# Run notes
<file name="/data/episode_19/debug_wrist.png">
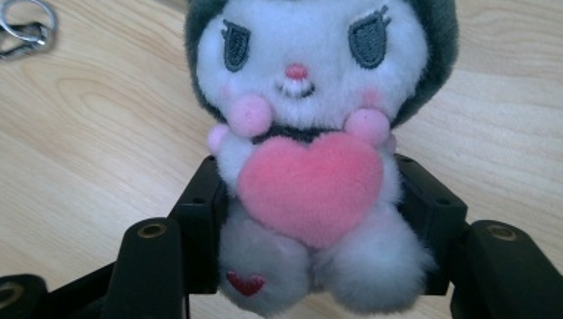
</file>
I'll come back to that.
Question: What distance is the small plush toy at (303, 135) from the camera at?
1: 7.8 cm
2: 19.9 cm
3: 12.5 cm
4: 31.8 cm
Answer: 1

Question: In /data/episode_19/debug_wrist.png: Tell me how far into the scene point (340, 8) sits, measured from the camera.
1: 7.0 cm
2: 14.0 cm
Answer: 1

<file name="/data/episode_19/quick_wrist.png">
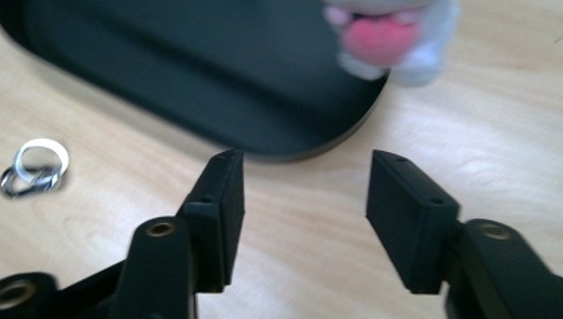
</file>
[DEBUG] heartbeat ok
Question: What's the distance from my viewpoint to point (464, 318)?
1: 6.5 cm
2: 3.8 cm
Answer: 1

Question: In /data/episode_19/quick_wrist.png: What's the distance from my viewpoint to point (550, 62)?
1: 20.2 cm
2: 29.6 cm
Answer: 1

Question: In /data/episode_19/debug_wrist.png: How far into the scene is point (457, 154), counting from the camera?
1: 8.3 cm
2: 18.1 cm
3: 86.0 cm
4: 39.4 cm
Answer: 2

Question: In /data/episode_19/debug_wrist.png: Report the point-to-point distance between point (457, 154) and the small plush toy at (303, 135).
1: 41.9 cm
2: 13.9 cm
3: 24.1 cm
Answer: 2

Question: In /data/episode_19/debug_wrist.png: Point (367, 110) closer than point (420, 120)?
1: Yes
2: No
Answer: 1

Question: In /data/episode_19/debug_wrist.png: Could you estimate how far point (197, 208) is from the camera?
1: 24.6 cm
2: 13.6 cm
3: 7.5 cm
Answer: 3

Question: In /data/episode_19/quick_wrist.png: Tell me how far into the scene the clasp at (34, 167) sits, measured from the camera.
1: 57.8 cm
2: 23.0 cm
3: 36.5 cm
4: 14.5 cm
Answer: 2

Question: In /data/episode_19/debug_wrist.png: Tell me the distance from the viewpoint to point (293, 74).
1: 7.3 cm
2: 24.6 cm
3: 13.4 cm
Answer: 1

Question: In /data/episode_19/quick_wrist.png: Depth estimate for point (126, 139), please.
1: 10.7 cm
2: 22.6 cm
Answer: 2

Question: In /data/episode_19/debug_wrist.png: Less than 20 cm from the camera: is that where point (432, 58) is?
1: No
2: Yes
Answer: 2

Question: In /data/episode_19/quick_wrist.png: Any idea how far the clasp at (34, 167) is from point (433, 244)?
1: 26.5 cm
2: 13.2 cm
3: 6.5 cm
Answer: 1

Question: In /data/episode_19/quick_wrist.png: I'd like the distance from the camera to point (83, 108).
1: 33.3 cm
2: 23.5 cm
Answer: 2

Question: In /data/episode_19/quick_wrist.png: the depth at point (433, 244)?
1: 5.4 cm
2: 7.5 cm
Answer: 2

